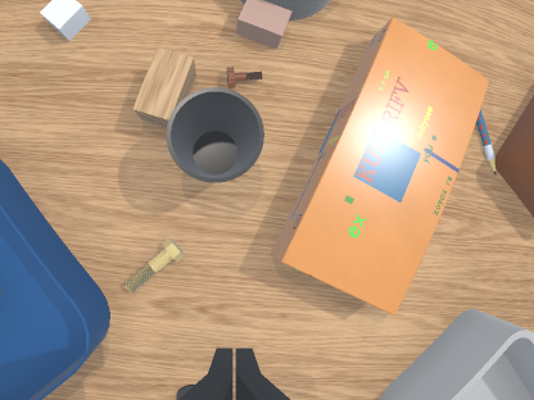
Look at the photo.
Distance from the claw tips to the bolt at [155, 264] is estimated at 20.8 cm.
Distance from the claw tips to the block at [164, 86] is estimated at 24.0 cm.
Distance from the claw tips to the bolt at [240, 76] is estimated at 27.4 cm.
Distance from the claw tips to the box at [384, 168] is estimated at 22.2 cm.
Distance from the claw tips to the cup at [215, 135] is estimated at 24.9 cm.
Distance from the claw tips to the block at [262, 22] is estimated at 29.6 cm.
